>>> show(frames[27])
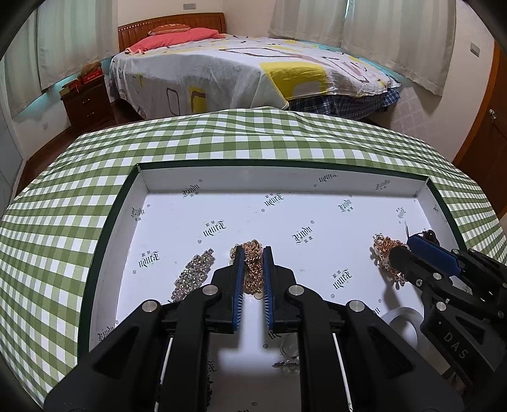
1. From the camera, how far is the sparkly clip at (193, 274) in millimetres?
127 mm
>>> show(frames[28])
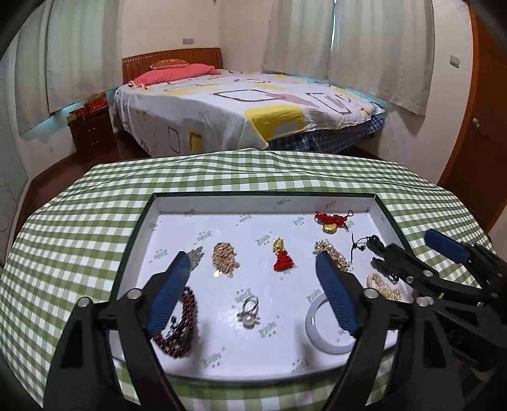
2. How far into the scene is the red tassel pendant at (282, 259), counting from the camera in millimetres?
206 mm
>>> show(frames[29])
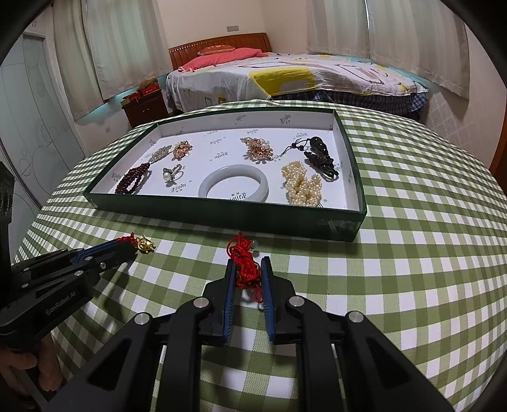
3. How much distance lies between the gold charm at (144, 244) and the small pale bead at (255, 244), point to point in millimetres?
101 mm
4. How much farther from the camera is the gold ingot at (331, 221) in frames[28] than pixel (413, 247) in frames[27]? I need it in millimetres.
131 mm
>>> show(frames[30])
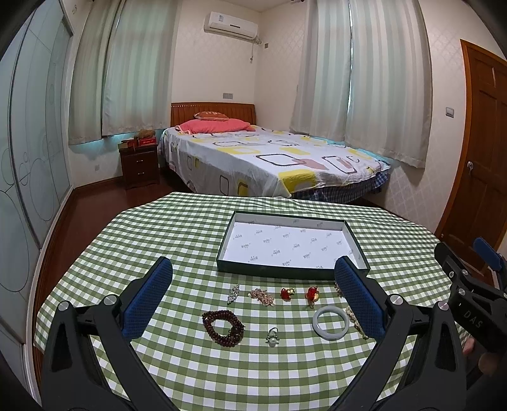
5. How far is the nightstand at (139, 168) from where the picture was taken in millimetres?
1916 mm
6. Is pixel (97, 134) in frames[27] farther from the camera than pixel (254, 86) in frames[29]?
no
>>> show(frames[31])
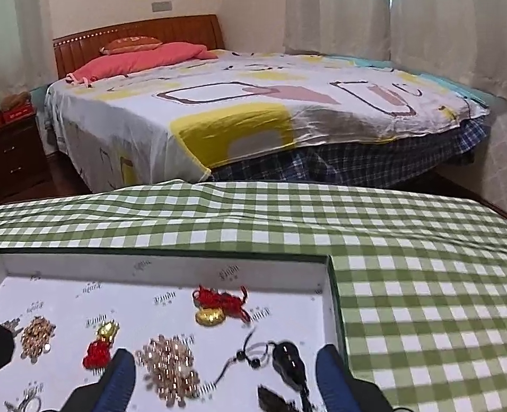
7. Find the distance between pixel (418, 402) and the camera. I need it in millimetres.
161 mm
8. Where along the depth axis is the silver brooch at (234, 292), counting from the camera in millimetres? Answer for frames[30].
336 mm
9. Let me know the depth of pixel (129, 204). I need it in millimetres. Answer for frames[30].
1611 mm
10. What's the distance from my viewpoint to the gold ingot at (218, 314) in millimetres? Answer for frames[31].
225 mm
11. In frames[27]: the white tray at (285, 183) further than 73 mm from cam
yes
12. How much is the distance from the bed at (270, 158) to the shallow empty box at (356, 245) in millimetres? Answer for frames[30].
682 mm
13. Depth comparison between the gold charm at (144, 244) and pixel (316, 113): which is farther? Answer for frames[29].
pixel (316, 113)
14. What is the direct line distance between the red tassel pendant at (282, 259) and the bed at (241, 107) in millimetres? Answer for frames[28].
411 mm
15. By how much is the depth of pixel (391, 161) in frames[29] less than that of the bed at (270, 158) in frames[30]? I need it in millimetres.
804 mm
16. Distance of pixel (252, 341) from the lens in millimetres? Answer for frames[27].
102 mm
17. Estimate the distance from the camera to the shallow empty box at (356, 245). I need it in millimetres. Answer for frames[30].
438 mm
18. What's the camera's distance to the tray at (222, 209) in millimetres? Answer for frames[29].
144 mm
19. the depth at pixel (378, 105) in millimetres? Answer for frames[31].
826 mm
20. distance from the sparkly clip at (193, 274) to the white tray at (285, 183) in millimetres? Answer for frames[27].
110 mm
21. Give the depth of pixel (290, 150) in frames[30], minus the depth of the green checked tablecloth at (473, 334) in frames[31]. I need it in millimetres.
1083 mm
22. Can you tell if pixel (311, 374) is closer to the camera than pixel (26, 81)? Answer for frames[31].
yes
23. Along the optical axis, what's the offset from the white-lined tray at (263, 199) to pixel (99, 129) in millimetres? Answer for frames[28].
1078 mm
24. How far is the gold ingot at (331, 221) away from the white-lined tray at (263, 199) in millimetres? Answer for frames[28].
99 mm
